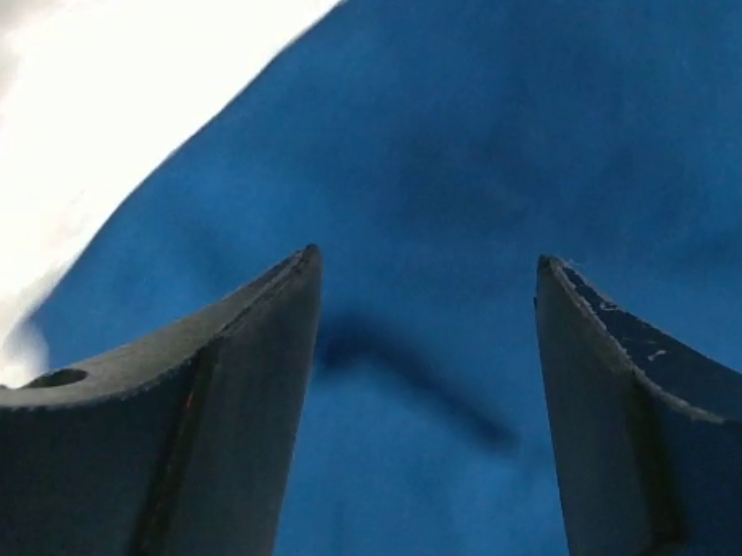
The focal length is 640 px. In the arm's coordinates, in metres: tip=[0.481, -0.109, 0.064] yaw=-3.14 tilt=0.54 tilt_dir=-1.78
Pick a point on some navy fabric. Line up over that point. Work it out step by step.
Navy fabric: at (682, 78)
Spot straight below the gripper: (414, 193)
Gap right in the picture ≈ 0.080 m
Gap up in the picture ≈ 0.036 m
Picture right, in the arm's axes = (cos(yaw), sin(yaw)) = (cos(-3.14), sin(-3.14)) = (-1.000, -0.002)
Picture up, in the arm's axes = (-sin(yaw), cos(yaw)) = (0.002, -1.000)
Move = gap right × picture right + gap up × picture up = 0.080 × (-1.000, -0.002) + 0.036 × (0.002, -1.000) = (-0.080, -0.036) m
Goal = tip + move = (0.481, -0.109) + (-0.080, -0.036) = (0.401, -0.145) m
Distance to move = √((-0.080)² + (-0.036)²) = 0.088 m
Lined up already (within 0.02 m)? 0.088 ≥ 0.02, so no
